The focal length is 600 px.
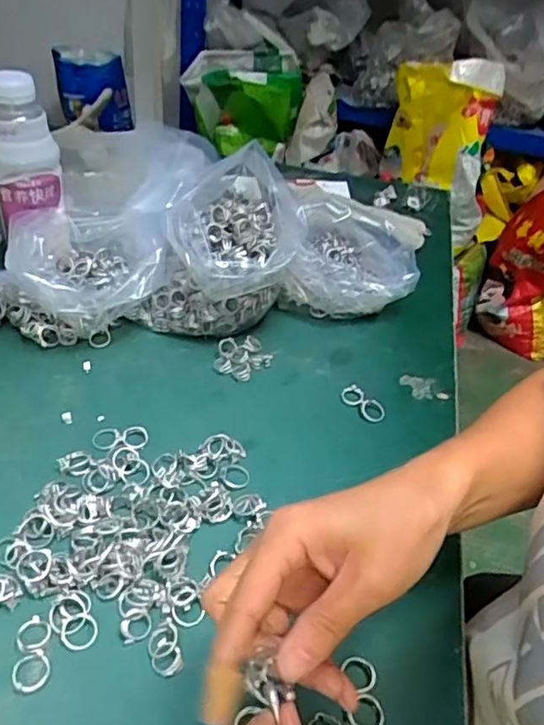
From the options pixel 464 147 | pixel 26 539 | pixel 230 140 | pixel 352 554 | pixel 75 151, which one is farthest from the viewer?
pixel 230 140

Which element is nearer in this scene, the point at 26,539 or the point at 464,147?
the point at 26,539

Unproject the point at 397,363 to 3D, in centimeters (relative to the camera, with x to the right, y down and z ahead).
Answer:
(12.4, 0.2, 59.1)

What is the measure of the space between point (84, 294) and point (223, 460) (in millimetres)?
216

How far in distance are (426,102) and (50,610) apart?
1.561 metres

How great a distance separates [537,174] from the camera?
1.824m

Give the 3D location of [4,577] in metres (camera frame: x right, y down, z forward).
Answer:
(-0.171, 0.138, 0.375)

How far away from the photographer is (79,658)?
1.132ft

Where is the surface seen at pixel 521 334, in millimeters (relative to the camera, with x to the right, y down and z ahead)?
(780, -85, 1882)

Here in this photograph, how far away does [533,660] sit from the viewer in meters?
0.246

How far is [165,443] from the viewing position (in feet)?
1.560

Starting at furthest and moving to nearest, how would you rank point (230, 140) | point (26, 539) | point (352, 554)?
1. point (230, 140)
2. point (26, 539)
3. point (352, 554)

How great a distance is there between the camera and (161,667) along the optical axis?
34.4 centimetres

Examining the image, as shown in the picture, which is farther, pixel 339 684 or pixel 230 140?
pixel 230 140

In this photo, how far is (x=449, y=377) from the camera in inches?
22.65

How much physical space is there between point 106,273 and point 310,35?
4.963 ft

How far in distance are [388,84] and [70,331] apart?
4.877 feet

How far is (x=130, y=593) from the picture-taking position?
376 millimetres

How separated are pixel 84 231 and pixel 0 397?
0.650 feet

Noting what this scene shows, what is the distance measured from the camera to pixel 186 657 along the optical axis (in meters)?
0.350

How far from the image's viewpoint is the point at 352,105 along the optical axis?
1805 millimetres

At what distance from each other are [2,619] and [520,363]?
1.896 metres
